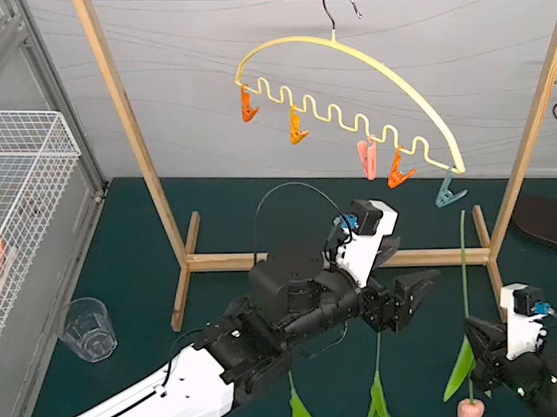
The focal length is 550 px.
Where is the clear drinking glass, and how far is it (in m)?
(87, 331), 0.992 m
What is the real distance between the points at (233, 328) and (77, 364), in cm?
53.1
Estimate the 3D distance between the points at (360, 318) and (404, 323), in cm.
5.3
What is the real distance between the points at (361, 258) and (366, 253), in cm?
0.9
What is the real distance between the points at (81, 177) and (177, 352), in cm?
84.9
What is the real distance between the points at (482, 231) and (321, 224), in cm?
33.2
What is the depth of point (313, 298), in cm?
55.7
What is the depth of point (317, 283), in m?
0.540
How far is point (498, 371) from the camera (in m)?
0.734
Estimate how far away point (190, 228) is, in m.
1.130
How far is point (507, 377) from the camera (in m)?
0.713
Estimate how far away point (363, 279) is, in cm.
61.5
